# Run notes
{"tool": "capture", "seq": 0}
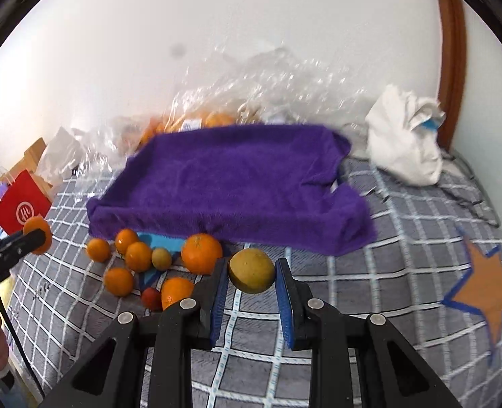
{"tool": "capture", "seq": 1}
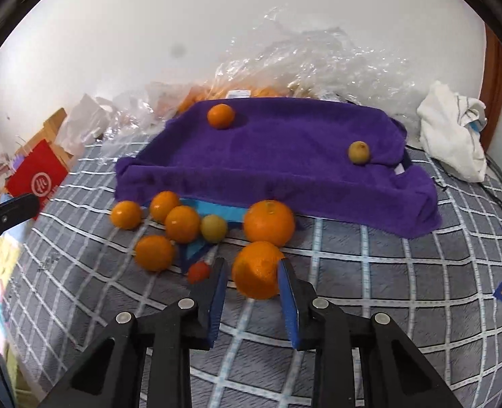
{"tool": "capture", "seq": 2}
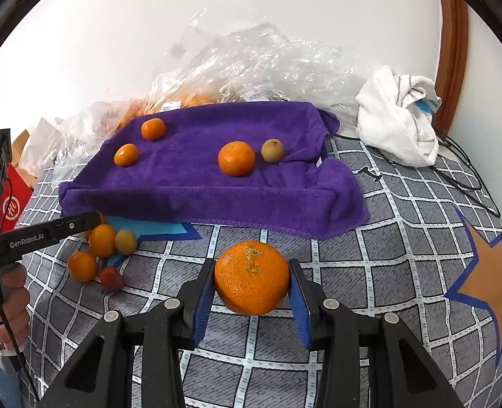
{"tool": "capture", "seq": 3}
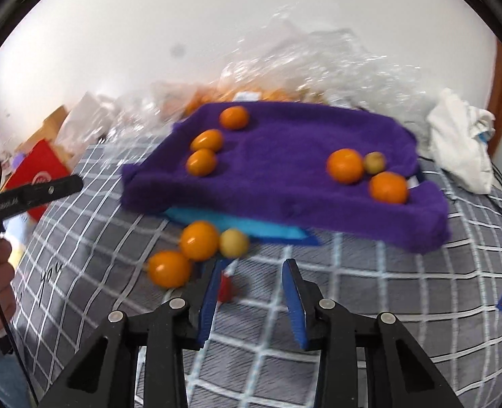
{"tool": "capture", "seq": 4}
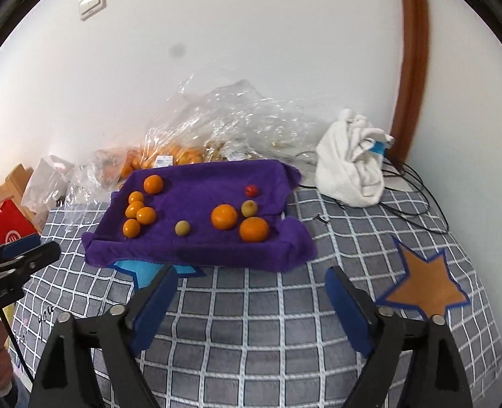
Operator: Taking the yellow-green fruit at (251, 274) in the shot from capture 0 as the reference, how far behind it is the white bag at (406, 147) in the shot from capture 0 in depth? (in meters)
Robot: approximately 0.112 meters
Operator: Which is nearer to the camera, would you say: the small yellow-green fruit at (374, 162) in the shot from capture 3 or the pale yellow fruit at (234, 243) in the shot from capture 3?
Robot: the pale yellow fruit
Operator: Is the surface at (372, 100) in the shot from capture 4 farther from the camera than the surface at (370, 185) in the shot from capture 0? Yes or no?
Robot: yes
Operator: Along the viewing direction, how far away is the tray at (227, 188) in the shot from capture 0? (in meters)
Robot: approximately 0.276 meters
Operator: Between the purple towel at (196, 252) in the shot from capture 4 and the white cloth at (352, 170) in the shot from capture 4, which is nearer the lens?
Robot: the purple towel
